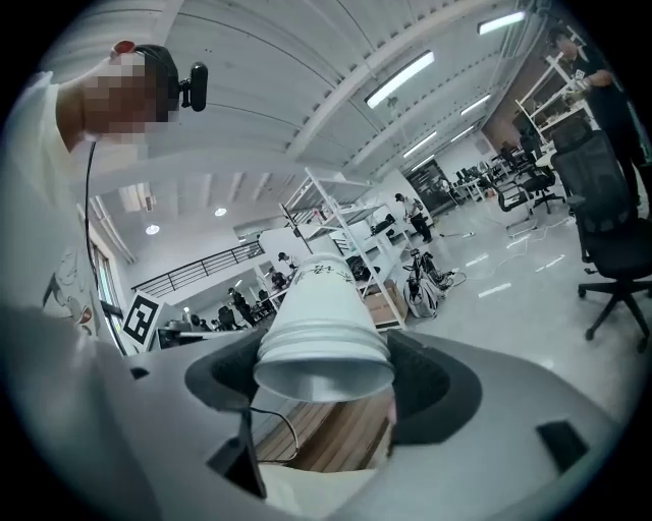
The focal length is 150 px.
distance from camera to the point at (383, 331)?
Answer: 1.585 m
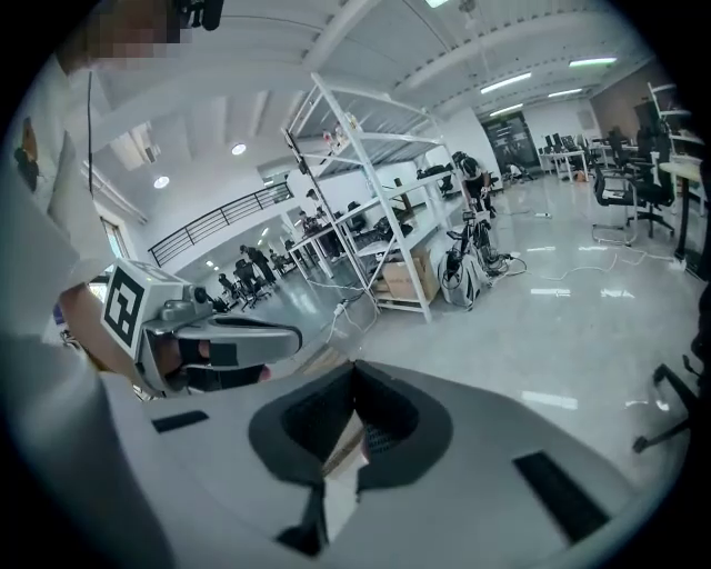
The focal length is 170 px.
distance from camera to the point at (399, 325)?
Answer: 1.455 m
